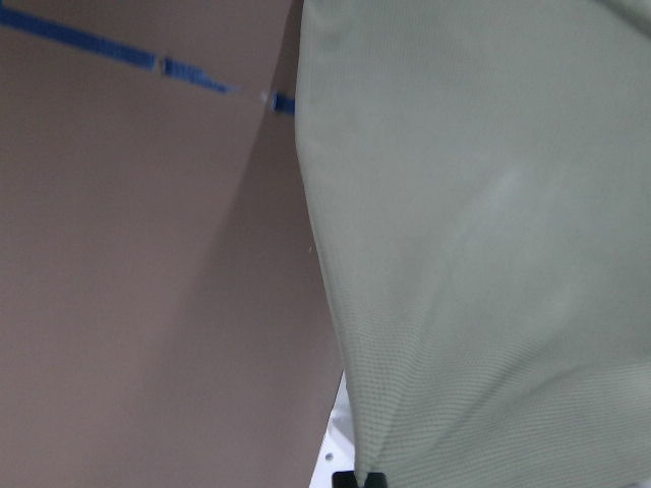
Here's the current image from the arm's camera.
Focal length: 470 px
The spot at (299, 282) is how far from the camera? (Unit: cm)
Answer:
About 34.2cm.
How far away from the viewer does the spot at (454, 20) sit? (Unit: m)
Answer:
About 0.319m.
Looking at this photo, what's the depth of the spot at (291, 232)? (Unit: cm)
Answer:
About 33.3cm.
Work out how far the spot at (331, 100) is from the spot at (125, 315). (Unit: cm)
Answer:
About 20.0cm.
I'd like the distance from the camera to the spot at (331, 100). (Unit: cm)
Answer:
About 31.1cm.
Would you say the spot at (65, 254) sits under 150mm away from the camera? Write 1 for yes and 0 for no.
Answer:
0
